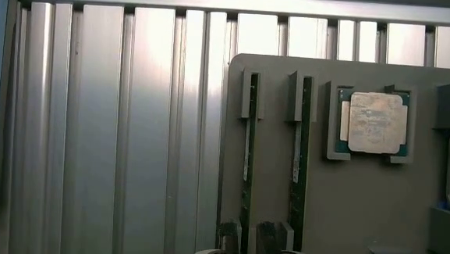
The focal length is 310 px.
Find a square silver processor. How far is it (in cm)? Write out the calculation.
Position in the image: (377, 115)
Endpoints: (376, 153), (378, 93)
Span in the image = √((378 - 376)² + (153 - 93)²) = 60 px
Real span ≈ 4.3 cm
Depth = focal length · real span / span in the image = 310 · 4.3 / 60 = 22.2 cm
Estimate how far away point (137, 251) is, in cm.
23.4
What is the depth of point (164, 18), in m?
0.24
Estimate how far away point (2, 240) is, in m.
0.23
